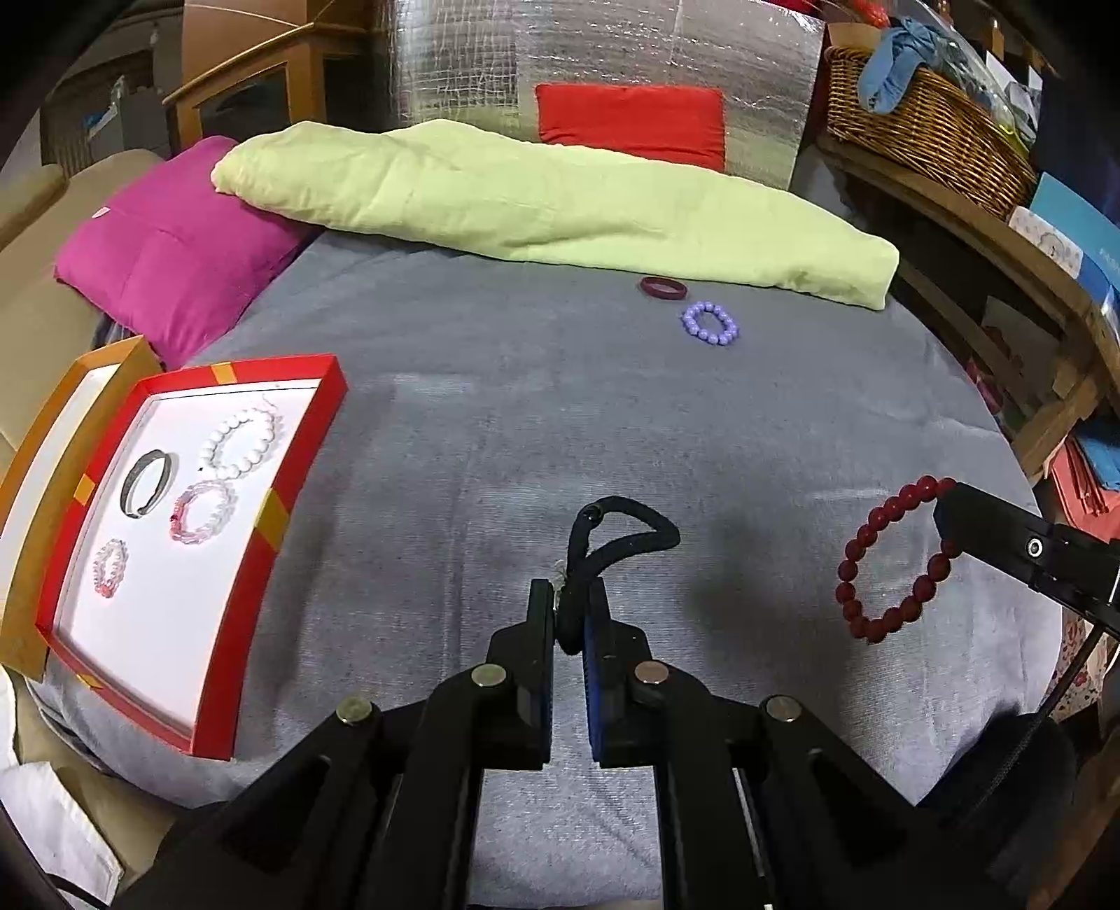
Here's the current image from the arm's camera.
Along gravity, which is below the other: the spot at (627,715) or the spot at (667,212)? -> The spot at (667,212).
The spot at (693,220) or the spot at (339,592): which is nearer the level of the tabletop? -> The spot at (339,592).
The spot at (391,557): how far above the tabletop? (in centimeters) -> ~0.0 cm.
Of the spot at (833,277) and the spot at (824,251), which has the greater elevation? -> The spot at (824,251).
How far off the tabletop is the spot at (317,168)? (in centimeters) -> ~13.7 cm.
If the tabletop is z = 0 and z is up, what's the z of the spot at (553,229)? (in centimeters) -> ~3.9 cm.
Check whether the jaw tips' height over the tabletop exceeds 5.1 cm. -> Yes.
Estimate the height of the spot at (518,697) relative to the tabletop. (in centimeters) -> ~10.9 cm.
